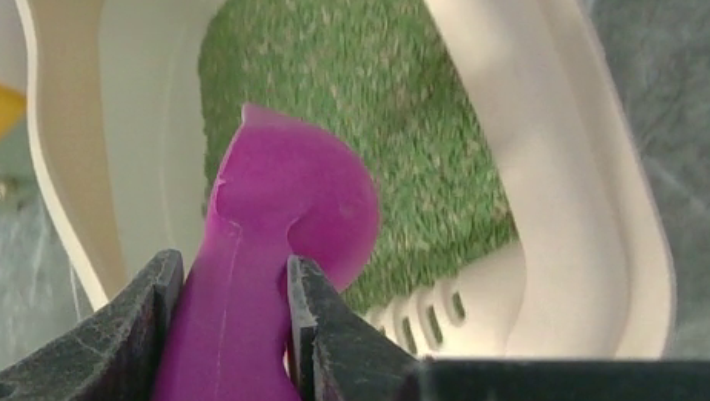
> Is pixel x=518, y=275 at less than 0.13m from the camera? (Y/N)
N.
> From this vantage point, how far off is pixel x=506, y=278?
247mm.
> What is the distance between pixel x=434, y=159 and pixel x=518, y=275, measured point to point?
132mm.
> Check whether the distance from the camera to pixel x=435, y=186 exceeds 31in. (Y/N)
N.
